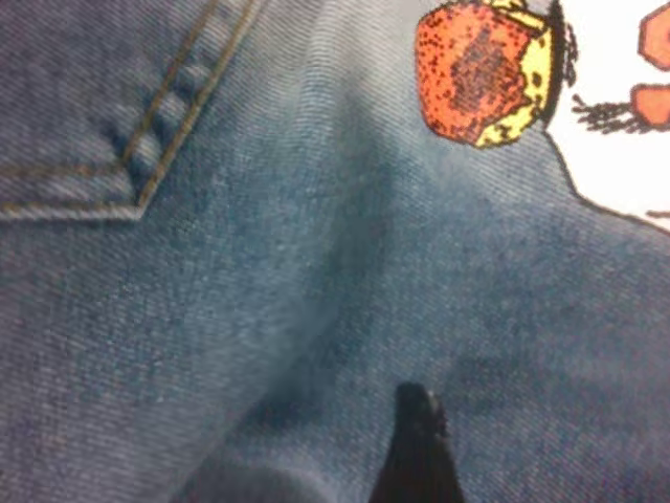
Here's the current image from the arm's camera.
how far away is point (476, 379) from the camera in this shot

0.159 meters, roughly.

